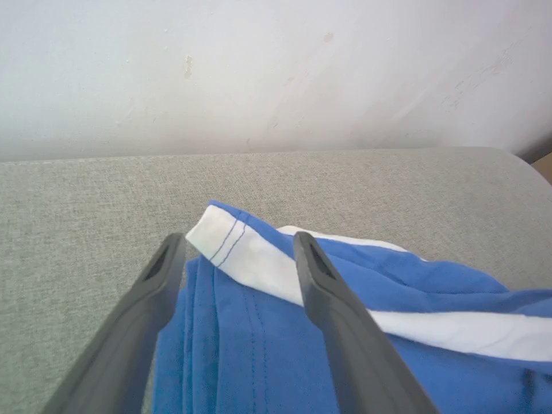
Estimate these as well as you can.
Question: In this picture, how far from the camera is point (140, 261) in cm?
Answer: 13.4 cm

Question: Judging by depth only, is point (385, 35) nearer to the viewer than point (68, 257)? (yes/no)
Answer: No

Question: what depth is point (369, 128) at
Answer in cm.
Answer: 39.8 cm

Question: Between point (3, 355) and point (297, 38), which is nearer the lens?
Answer: Point (3, 355)

